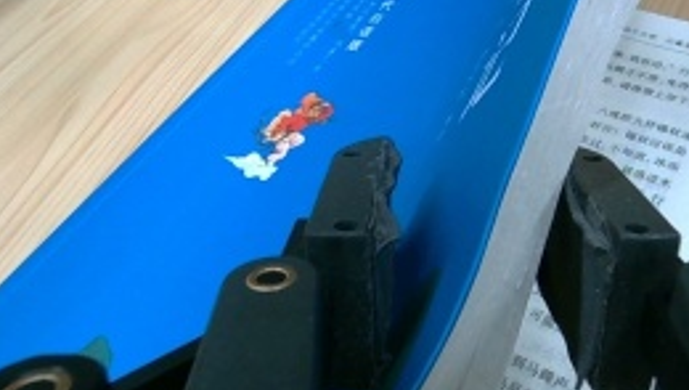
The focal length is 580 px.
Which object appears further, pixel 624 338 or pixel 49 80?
pixel 49 80

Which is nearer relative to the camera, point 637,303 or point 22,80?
point 637,303

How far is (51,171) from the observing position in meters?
0.24

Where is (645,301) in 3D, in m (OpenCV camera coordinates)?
(0.040, 0.014, 0.072)

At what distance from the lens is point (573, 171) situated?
0.297ft

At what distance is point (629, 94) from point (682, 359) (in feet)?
0.50

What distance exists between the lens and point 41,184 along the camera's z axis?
24.0cm

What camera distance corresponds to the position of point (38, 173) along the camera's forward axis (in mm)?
244

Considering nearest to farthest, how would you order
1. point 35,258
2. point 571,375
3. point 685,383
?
point 685,383 → point 571,375 → point 35,258

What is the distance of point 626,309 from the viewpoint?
0.07m

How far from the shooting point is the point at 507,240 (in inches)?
3.24

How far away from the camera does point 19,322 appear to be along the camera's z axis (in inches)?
7.57

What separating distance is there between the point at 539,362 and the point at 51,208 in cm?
18.4

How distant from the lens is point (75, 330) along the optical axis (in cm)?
17.7

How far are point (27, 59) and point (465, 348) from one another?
279 mm

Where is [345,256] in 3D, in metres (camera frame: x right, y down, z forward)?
(0.000, 0.008, 0.080)

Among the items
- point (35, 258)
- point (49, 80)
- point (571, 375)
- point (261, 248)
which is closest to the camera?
point (571, 375)

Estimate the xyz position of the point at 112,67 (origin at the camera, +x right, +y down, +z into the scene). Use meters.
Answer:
(-0.101, -0.056, 0.272)

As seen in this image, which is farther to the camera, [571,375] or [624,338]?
[571,375]

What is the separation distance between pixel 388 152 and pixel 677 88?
0.448 feet

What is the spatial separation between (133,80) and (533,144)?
217 mm

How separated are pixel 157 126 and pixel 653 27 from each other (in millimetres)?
199

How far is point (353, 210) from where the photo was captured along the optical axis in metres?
0.09
